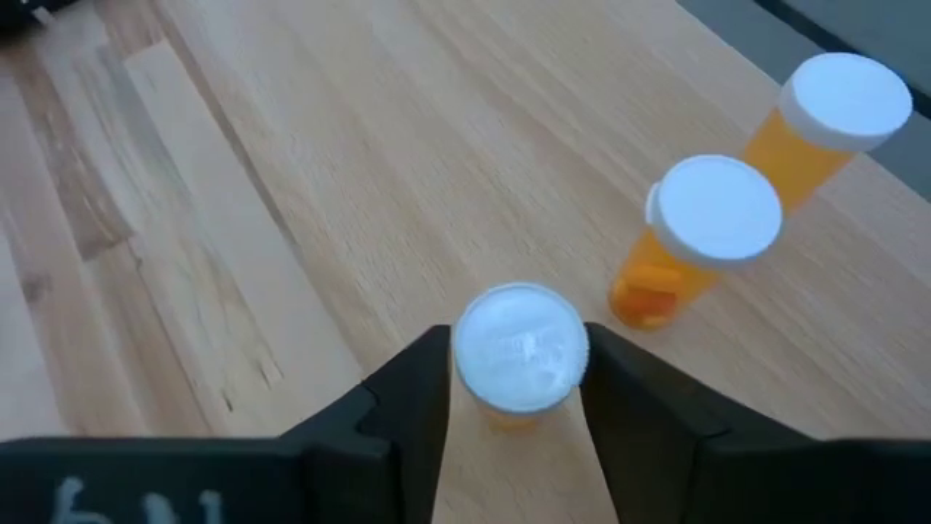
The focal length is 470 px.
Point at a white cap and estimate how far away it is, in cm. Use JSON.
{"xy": [845, 99], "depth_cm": 11.0}
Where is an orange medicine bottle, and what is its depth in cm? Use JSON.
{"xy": [713, 201], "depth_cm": 9.9}
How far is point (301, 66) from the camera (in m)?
0.208
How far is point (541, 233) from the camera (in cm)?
16.9
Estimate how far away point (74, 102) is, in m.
0.404
